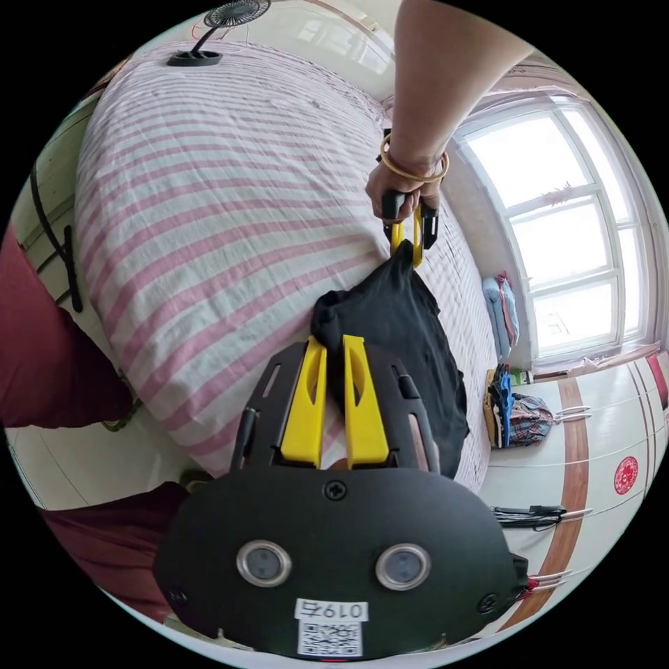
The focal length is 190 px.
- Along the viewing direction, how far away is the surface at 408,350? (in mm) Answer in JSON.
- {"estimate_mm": 328}
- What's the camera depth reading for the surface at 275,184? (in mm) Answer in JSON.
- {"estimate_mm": 217}
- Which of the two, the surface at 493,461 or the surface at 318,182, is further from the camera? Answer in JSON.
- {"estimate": "surface at 493,461"}
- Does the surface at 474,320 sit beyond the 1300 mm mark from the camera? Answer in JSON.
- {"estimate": false}
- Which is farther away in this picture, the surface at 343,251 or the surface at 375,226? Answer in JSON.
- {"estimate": "surface at 375,226"}
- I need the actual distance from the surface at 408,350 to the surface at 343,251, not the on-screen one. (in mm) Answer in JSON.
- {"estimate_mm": 199}
